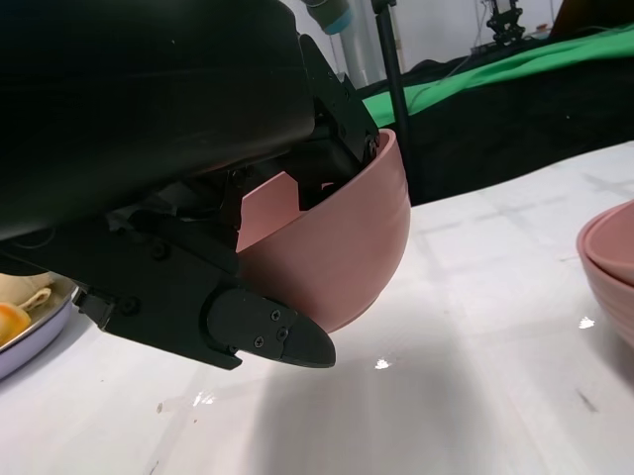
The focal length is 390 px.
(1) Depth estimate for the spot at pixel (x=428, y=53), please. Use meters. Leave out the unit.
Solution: 1.649
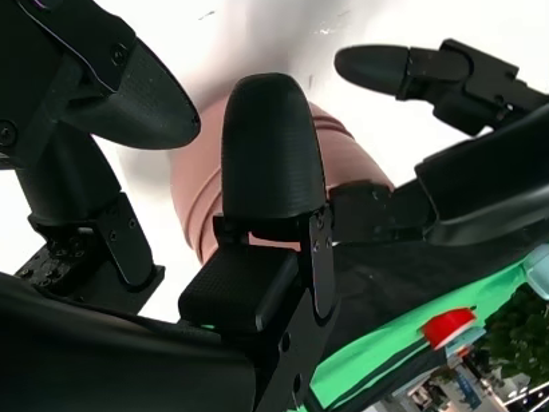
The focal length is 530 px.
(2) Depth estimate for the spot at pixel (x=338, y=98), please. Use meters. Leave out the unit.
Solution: 0.416
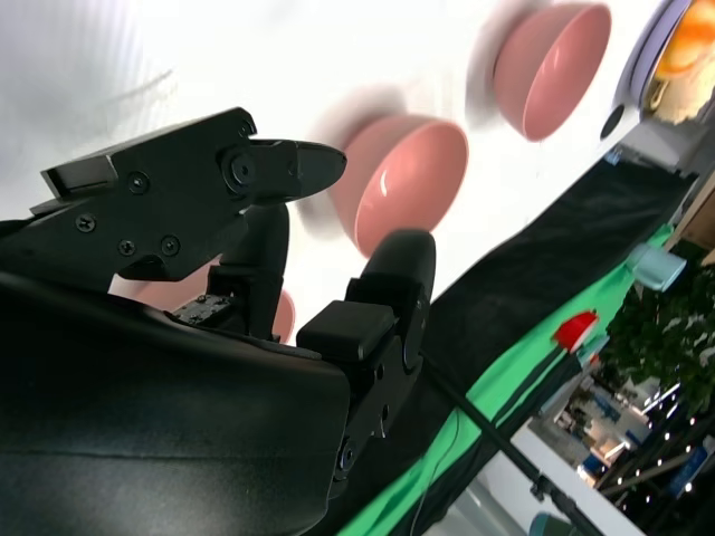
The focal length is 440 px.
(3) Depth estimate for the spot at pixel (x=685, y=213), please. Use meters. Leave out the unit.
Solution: 1.691
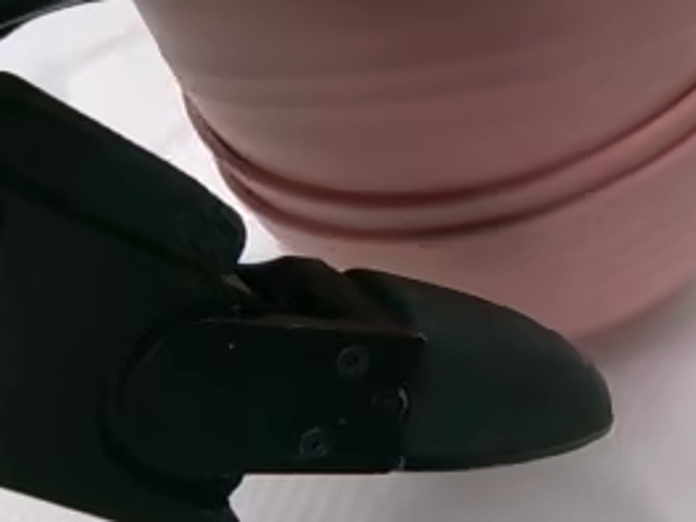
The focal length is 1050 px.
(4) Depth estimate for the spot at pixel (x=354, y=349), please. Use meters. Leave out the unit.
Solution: 0.104
